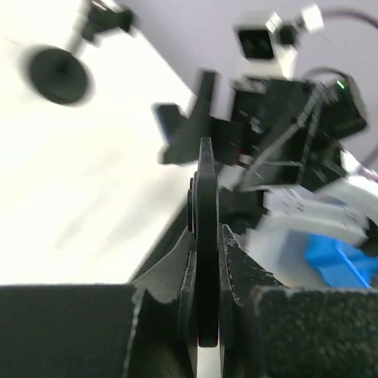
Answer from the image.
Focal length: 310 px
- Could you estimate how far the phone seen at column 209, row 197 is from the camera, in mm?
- 110 mm
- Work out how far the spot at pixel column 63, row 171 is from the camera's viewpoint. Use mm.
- 517 mm
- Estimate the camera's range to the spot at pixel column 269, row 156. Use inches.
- 10.6 in
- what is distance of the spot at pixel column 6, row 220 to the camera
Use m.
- 0.445 m
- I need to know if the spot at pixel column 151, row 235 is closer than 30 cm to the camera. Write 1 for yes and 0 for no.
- 0
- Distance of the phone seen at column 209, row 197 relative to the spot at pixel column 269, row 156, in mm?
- 176 mm
